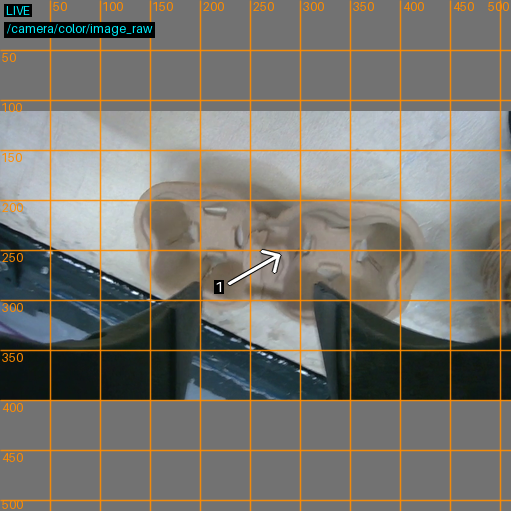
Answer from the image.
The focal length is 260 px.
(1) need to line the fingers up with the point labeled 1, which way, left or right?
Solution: Right
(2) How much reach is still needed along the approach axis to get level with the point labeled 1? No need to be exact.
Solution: 3 centimetres
